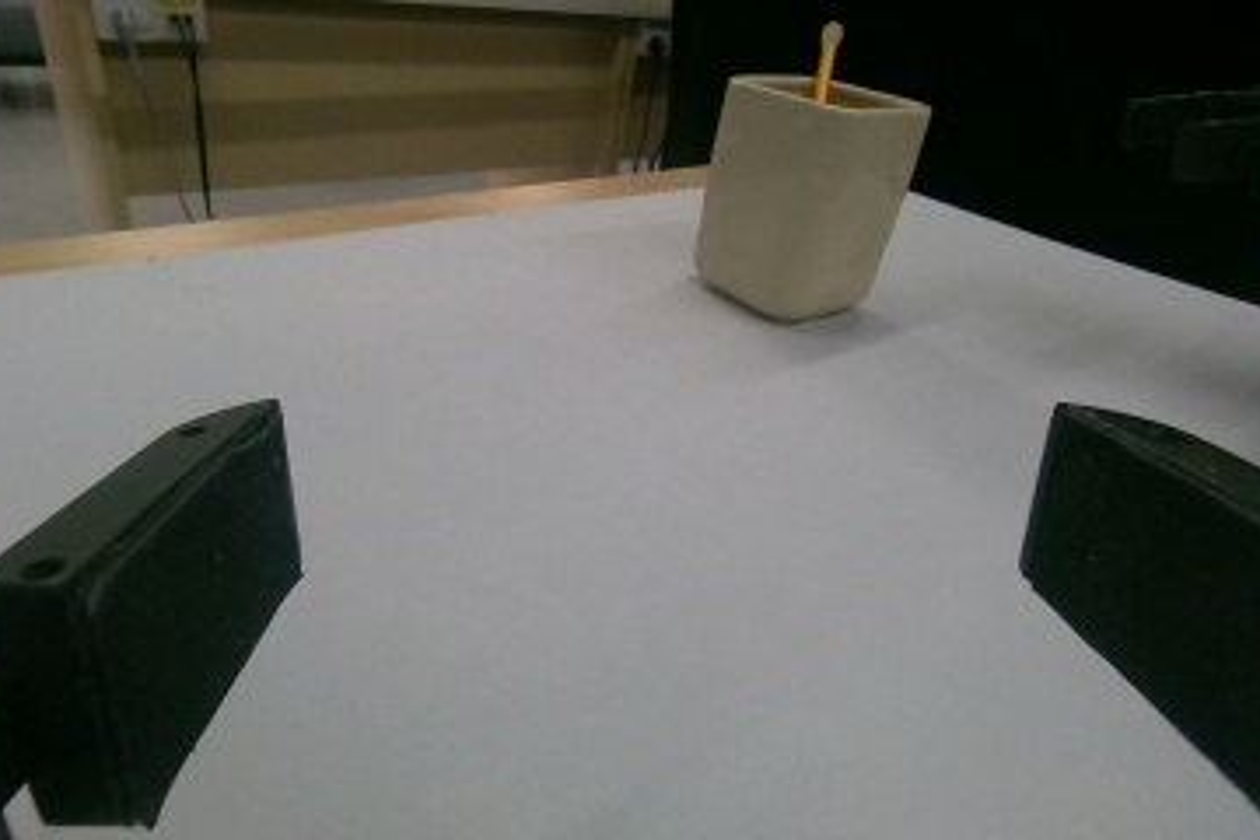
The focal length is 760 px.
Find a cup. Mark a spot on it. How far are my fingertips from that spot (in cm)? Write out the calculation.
Where the fingertips would meet: at (648, 434), depth ≈ 11.2 cm
Cup: at (810, 194), depth ≈ 35.9 cm
Forward = object depth - fingertip depth = 35.9 - 11.2 = 24.7 cm
Right of the fingertips ≈ 9.9 cm
Down from the fingertips ≈ -10.9 cm
Distance = √(forward² + right² + down²) = √(24.7² + 9.9² + (-10.9)²) = 28.8 cm
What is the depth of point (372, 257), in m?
0.413
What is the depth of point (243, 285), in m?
0.367
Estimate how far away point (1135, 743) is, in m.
0.201
